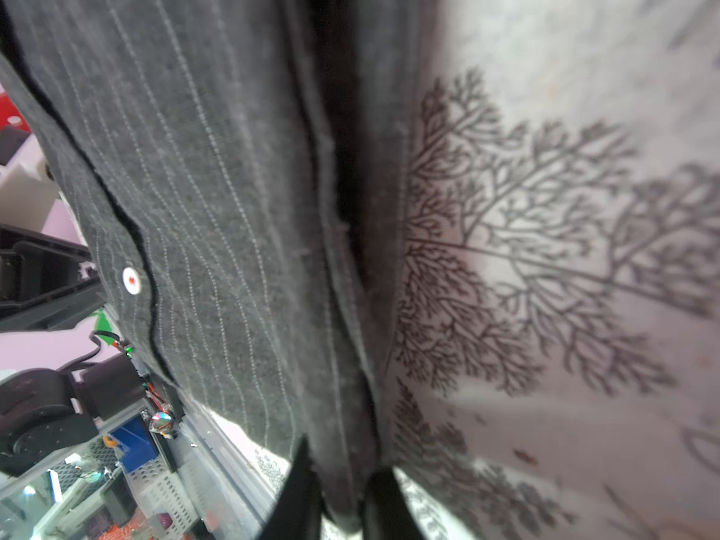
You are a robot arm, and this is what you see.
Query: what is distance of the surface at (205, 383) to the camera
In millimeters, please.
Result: 136 mm
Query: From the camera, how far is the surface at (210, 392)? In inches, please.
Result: 5.4 in
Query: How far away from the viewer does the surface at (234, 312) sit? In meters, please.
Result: 0.099 m
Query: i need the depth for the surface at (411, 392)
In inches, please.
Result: 3.1 in
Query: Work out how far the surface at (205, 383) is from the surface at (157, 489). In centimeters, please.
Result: 77.7 cm
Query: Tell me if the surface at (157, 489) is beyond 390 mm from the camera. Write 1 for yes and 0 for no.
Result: 1
